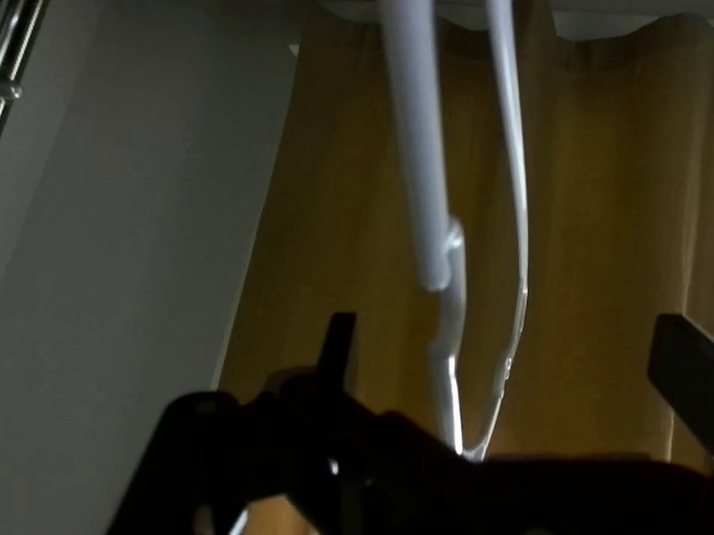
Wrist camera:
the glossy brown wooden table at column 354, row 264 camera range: Not in frame.
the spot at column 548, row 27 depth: 1.12 metres.
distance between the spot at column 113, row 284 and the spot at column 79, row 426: 0.34 metres.
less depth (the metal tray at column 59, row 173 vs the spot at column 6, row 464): Metal tray not found.
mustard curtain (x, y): column 587, row 282
